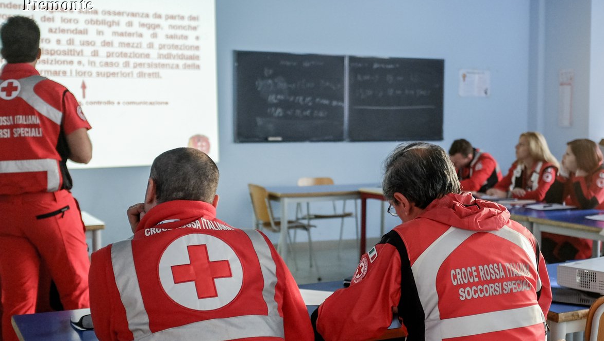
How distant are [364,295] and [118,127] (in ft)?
14.0

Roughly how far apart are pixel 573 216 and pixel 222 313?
10.5ft

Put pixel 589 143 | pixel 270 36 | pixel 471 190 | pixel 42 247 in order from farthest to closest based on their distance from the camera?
pixel 270 36, pixel 471 190, pixel 589 143, pixel 42 247

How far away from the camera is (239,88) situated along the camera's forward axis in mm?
6094

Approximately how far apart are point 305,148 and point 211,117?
106 centimetres

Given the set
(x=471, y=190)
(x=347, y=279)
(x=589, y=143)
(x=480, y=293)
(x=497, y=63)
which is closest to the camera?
(x=480, y=293)

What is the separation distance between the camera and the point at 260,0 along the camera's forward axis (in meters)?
6.15

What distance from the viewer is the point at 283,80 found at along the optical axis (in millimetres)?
6265

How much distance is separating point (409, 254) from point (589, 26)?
246 inches

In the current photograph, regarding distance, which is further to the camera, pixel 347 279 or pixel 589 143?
pixel 589 143

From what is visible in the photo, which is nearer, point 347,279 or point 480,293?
point 480,293

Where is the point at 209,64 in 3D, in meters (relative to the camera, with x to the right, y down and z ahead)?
(-0.79, -0.91, 5.75)

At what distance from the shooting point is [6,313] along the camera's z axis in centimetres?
267

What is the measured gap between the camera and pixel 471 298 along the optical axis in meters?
1.43

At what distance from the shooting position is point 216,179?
152 cm

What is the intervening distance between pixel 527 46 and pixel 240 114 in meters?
3.56

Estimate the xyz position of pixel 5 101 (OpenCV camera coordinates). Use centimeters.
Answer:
(-115, -27, 262)

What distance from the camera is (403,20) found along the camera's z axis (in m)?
6.80

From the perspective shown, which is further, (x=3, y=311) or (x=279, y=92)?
(x=279, y=92)

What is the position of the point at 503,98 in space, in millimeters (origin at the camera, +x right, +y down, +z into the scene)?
(2281, -816, 7402)

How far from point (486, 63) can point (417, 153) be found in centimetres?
600

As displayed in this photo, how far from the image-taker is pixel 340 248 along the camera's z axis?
21.1 feet

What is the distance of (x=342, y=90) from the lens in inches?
257
